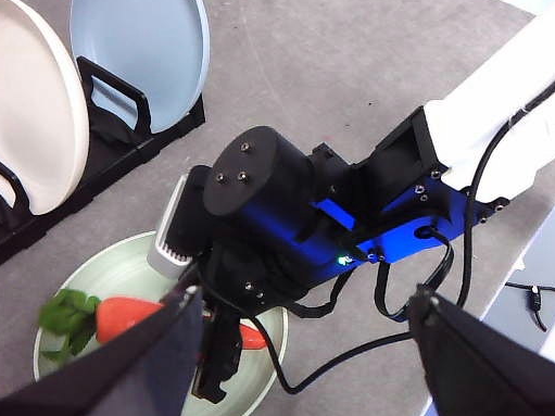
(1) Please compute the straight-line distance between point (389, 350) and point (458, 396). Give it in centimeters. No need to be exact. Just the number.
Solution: 35
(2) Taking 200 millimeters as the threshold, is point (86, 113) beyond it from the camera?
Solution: yes
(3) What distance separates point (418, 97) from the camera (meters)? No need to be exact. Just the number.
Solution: 0.66
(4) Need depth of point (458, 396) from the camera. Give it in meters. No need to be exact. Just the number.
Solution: 0.10
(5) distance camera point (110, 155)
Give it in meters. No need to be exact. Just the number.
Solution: 0.55
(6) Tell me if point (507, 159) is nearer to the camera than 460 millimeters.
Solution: yes
